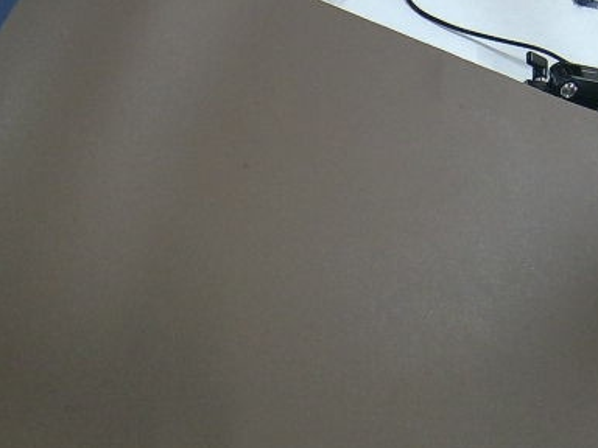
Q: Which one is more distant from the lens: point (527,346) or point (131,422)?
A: Point (527,346)
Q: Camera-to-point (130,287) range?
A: 28.0 centimetres
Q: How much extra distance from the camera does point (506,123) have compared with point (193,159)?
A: 6.1 centimetres
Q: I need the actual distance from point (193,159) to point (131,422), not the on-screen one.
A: 11.6 centimetres
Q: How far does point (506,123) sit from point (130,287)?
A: 21.3 centimetres
